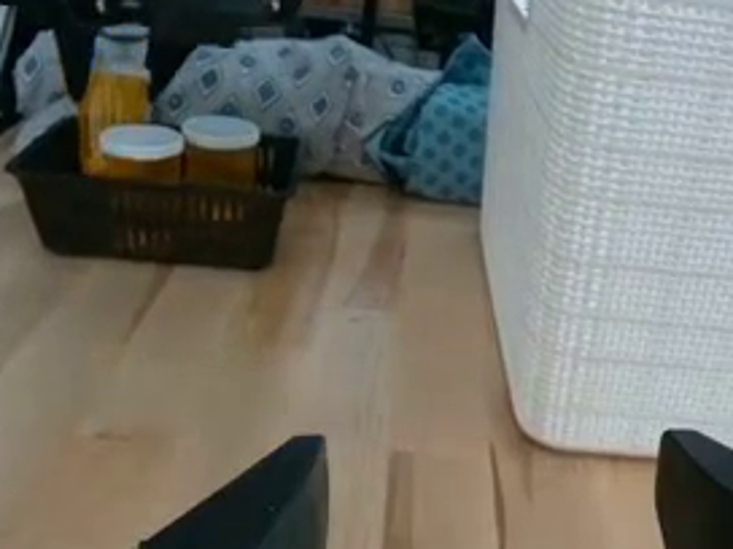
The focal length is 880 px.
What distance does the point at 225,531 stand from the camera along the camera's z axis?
77 millimetres

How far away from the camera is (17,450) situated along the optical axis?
356mm

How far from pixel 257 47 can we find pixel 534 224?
0.356 meters

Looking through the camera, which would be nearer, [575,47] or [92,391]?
[575,47]

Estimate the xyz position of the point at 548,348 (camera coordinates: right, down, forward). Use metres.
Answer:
(0.074, 0.030, 0.351)

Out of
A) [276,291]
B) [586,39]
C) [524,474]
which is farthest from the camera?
[276,291]

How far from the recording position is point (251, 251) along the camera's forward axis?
0.506 meters

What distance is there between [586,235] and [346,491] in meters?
0.139

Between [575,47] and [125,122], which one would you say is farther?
[125,122]

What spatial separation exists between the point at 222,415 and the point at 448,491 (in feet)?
0.348

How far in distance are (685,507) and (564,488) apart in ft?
0.928

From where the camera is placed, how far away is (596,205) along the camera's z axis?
1.045 feet

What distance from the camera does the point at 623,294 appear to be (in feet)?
1.104

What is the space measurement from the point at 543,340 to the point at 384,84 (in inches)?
13.18

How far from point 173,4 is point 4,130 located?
0.275 meters

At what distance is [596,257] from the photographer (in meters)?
0.329

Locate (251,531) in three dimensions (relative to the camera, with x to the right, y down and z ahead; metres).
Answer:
(-0.010, 0.023, 0.077)

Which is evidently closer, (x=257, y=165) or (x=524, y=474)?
(x=524, y=474)

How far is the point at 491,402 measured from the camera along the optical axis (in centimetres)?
41.7

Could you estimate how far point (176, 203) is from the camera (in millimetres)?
492

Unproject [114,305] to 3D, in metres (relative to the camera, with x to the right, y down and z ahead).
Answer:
(-0.131, 0.017, 0.469)

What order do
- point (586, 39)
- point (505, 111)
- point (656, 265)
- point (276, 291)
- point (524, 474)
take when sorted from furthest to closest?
point (276, 291) → point (505, 111) → point (524, 474) → point (656, 265) → point (586, 39)

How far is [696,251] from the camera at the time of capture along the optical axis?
0.325m
